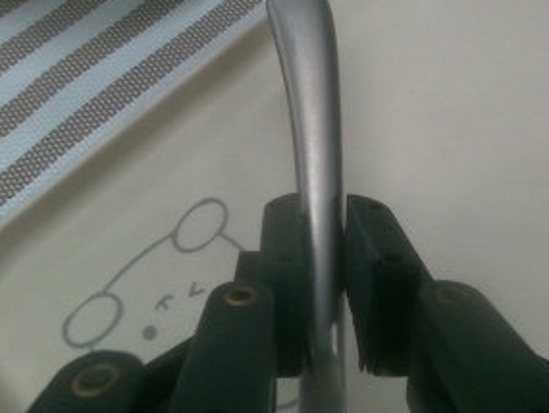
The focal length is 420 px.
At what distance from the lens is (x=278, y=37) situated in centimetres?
10.1

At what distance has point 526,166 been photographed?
0.497 ft

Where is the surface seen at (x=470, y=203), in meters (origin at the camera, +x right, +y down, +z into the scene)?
(0.071, -0.001, 0.149)

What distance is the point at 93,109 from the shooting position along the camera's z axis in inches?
6.33

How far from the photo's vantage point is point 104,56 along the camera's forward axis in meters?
0.166

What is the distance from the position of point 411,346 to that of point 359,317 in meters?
0.011

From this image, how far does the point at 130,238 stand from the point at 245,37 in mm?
84

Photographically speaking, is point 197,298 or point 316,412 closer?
point 316,412

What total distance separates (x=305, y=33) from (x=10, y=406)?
5.56 inches

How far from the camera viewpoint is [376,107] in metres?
0.157

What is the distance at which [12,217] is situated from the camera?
0.138 metres

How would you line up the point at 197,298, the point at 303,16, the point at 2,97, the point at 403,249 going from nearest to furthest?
the point at 403,249, the point at 303,16, the point at 197,298, the point at 2,97

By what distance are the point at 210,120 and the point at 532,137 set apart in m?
0.121

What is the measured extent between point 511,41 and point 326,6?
0.102 meters

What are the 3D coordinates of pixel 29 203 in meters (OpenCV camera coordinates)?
(-0.081, -0.001, 0.140)

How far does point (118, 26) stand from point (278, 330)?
148mm

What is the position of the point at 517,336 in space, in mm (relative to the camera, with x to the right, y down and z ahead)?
(36, 19, 61)

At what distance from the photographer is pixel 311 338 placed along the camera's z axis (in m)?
0.086

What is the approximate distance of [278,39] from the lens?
10.1 centimetres

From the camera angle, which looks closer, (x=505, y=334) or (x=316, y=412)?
(x=505, y=334)

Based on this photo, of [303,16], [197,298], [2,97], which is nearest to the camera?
[303,16]

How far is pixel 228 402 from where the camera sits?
50 mm

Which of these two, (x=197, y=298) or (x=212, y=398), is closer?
(x=212, y=398)
